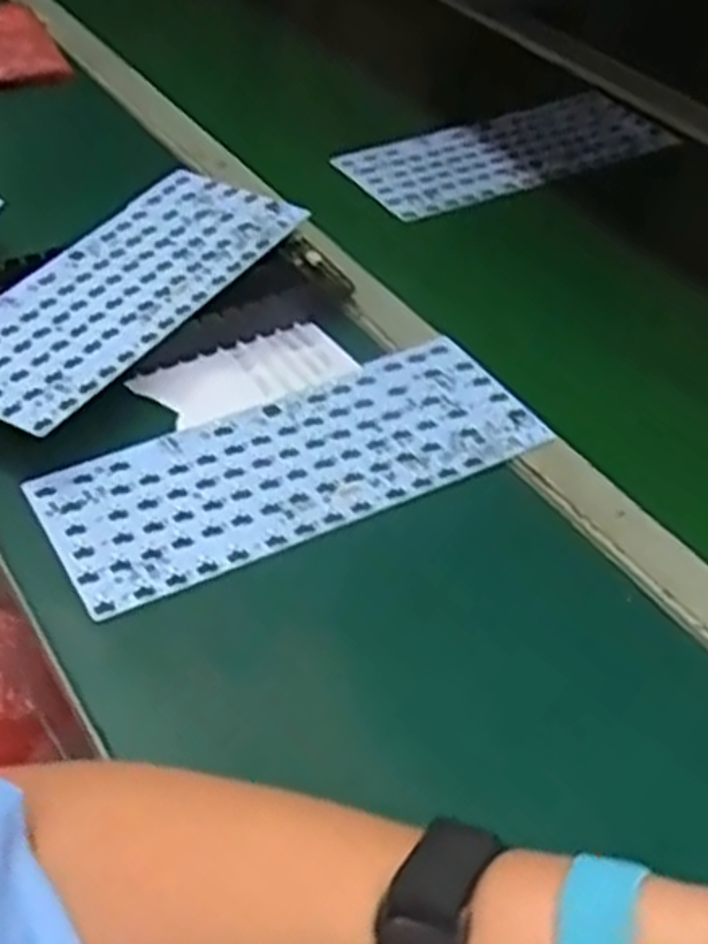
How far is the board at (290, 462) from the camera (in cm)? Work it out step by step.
Opposite edges: (58, 553), (502, 385)
True size ≈ 29.0 cm
Size in pixels = √((502 − 58)² + (553 − 385)²) = 475 px
Focal length ≈ 1090 px
Depth = focal length × true size / size in pixels = 1090 × 29.0 / 475 = 66.5 cm
